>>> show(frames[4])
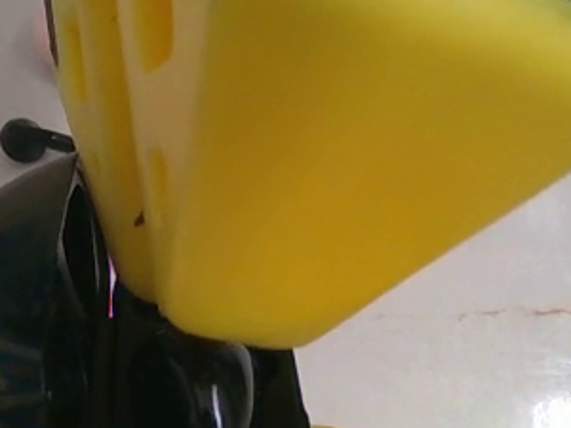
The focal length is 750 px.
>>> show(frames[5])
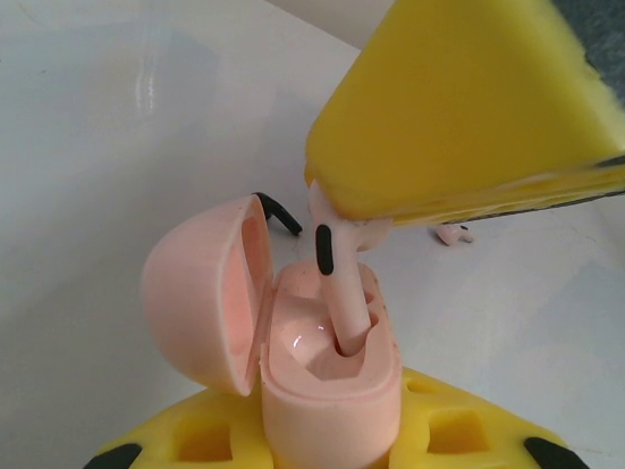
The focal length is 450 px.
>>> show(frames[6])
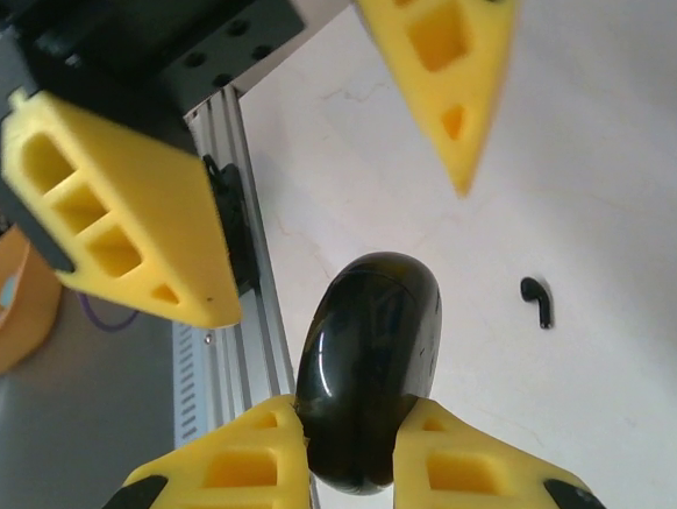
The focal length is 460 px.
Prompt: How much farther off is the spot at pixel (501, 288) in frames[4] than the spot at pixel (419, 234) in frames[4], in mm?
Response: ~185 millimeters.

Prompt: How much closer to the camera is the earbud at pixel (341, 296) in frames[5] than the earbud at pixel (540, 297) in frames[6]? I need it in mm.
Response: 200 millimeters.

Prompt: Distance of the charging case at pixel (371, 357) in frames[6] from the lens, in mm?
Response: ~76 millimeters.

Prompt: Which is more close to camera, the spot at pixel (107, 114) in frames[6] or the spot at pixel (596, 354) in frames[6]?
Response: The spot at pixel (107, 114) in frames[6].

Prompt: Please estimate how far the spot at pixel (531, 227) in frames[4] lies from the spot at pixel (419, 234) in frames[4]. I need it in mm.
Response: ~211 millimeters.

